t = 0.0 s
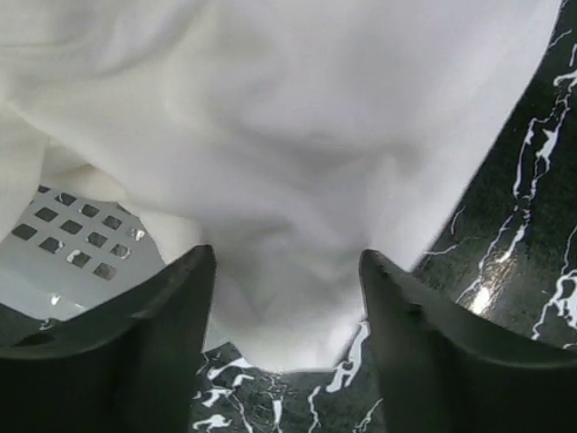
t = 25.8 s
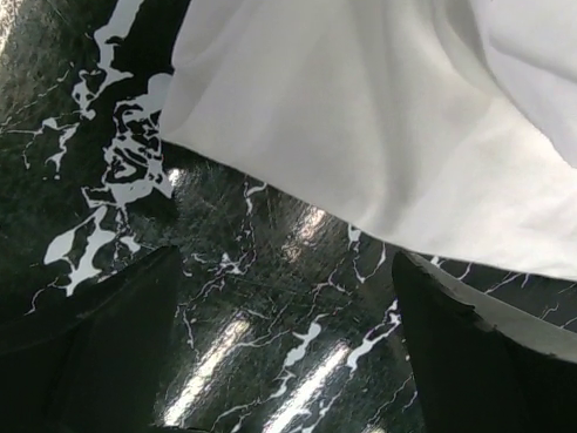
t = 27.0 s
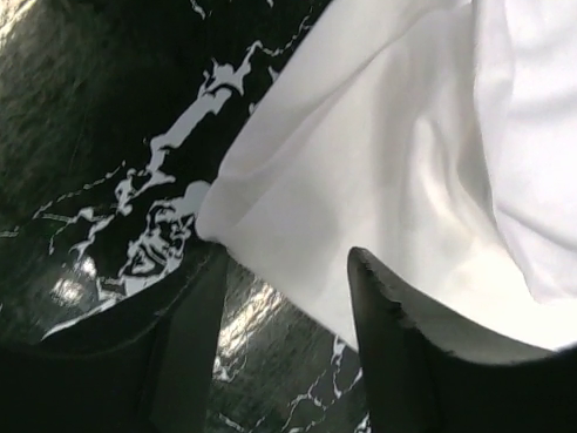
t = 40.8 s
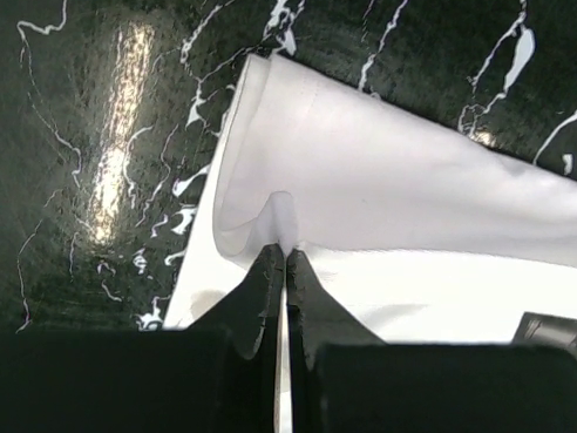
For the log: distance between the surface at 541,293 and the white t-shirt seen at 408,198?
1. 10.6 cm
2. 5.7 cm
1
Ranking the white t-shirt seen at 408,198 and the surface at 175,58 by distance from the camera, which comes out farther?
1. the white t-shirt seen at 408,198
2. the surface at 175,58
1
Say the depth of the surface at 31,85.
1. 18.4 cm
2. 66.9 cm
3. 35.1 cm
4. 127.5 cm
1
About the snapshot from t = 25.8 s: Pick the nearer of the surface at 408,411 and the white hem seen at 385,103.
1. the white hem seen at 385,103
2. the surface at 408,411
1
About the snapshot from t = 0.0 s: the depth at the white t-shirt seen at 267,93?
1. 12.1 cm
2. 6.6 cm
1
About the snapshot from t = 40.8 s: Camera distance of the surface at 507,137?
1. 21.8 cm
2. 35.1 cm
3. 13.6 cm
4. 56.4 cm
1
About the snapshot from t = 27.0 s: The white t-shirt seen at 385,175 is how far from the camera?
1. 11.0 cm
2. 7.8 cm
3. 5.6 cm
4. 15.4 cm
4
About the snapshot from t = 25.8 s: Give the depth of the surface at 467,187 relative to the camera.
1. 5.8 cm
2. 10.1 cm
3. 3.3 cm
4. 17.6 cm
4
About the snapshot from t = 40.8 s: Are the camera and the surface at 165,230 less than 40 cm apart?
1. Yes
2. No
1
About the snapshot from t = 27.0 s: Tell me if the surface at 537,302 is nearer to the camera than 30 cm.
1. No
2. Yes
2
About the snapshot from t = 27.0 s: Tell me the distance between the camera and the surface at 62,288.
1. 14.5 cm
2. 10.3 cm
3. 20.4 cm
1
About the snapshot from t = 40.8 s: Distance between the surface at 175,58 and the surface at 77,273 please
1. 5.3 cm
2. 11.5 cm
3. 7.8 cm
2
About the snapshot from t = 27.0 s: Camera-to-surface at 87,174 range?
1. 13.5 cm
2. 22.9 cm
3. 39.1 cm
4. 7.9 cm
1
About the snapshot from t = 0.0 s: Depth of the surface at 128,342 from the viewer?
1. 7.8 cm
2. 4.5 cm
1
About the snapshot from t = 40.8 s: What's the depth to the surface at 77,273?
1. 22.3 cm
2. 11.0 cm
1
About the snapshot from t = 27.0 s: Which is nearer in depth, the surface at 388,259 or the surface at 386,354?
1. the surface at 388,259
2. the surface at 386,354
2
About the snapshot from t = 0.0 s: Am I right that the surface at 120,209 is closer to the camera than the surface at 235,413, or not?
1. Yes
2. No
1
